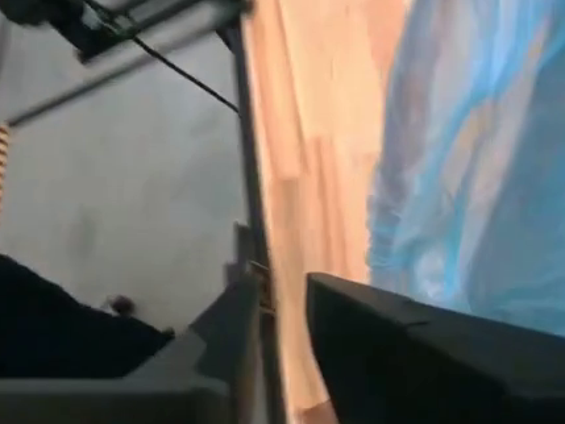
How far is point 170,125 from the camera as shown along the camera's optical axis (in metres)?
1.627

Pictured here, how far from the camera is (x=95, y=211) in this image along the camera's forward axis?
5.373 feet

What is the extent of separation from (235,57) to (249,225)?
9.11 inches

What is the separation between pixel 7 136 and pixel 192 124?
47.28 inches

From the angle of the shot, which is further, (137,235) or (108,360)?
(137,235)

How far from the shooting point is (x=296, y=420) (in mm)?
363

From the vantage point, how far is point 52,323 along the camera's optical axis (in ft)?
2.636

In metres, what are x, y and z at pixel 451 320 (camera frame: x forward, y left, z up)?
(0.064, -0.024, -0.016)

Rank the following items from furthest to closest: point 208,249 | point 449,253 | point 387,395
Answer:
point 208,249 > point 449,253 > point 387,395

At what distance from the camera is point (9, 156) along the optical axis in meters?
2.012

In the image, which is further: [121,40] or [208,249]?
[208,249]

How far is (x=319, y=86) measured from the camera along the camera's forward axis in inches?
18.62

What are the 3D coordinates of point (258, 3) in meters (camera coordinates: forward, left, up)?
(0.553, 0.032, 0.270)

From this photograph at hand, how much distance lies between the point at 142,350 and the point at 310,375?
31.22 inches

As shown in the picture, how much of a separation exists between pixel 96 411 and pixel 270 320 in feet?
1.242

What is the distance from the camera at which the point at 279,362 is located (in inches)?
15.23

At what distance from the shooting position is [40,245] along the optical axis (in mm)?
1703

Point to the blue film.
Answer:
(530, 161)
